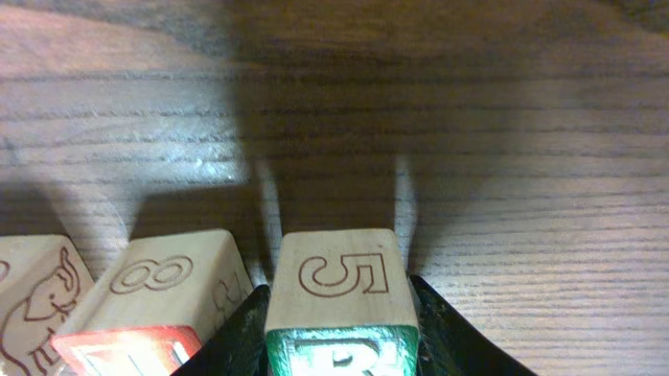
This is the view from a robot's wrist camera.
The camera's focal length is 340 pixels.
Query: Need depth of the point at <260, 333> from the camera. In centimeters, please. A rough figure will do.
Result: The depth is 7 centimeters.
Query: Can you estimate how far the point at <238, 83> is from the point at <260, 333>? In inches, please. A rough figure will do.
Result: Approximately 2 inches.
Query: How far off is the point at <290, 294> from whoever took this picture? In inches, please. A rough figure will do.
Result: I'd estimate 3 inches.
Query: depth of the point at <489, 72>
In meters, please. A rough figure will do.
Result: 0.07 meters, roughly.
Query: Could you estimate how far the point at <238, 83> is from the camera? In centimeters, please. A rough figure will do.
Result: It's roughly 7 centimeters from the lens.
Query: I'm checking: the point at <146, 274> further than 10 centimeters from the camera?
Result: no
